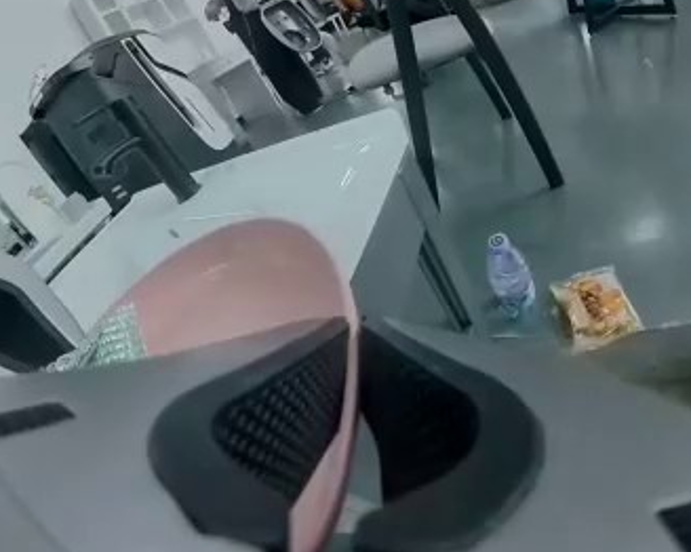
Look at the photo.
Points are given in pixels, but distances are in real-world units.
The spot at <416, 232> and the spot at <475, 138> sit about 86.4 centimetres from each other.
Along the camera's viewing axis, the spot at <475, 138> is 95.1 centimetres out.
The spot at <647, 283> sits 45.4 centimetres from the camera.
